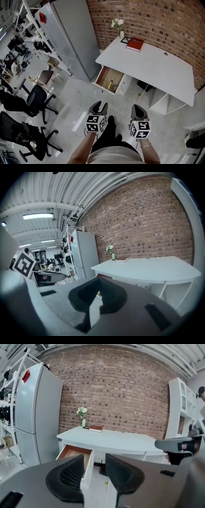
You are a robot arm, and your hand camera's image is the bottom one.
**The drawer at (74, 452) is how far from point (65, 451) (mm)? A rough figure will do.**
approx. 95 mm

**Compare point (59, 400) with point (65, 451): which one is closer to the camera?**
point (65, 451)

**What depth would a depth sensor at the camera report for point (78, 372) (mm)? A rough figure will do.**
approx. 893 mm

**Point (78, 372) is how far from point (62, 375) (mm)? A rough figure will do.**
approx. 321 mm

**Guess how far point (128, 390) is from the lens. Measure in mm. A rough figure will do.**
approx. 989 mm

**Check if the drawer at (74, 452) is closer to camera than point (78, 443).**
no

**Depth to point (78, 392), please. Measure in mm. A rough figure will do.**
approx. 963 mm

